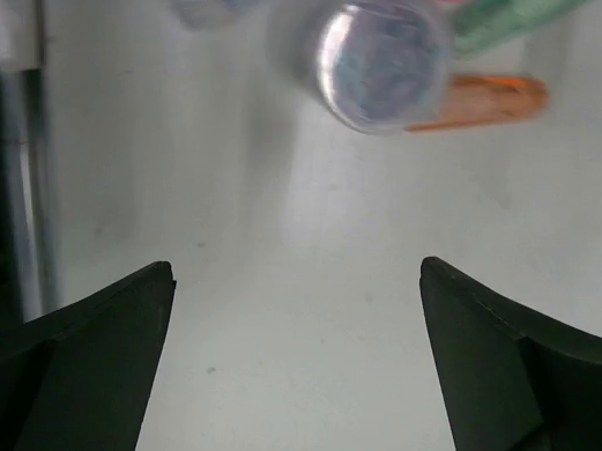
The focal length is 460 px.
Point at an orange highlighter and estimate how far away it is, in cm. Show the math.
Location: (477, 100)
Edge pixels: (474, 75), (479, 126)
Size in the image = √((479 − 474)² + (126 − 75)²) = 51 px
True size ≈ 2.7 cm
Distance from the camera = focal length × true size / size in the image = 460 × 2.7 / 51 = 24.4 cm
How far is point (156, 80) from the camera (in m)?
0.217
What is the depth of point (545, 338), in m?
0.081
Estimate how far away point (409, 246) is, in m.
0.280
